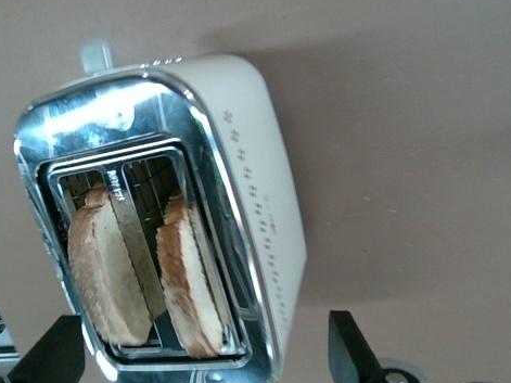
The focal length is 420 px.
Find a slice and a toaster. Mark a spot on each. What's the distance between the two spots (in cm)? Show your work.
Slice: pixel (191, 306), depth: about 25.1 cm
Toaster: pixel (155, 131), depth: about 25.3 cm
Gap across the image: about 10.7 cm
Depth gap = 25.3 - 25.1 = 0.2 cm
Total distance = sqrt(gap across the image^2 + depth gap^2) = sqrt(10.7^2 + 0.2^2) = 10.7 cm
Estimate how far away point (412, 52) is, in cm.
37.0
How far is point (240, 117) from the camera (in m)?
0.295
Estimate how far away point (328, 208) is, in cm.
43.2
